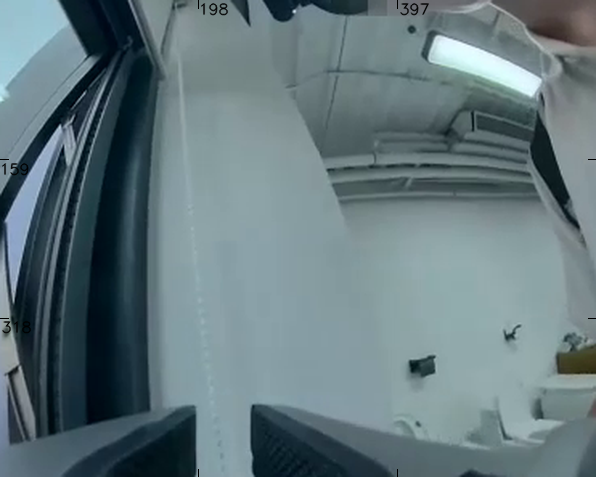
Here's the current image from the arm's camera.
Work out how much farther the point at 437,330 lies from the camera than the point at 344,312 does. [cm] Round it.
~167 centimeters.
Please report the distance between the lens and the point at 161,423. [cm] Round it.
~6 centimeters.
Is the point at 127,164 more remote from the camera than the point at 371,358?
Yes.
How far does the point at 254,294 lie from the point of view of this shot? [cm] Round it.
~23 centimeters.
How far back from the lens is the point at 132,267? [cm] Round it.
~20 centimeters.
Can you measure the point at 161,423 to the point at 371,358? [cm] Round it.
~20 centimeters.
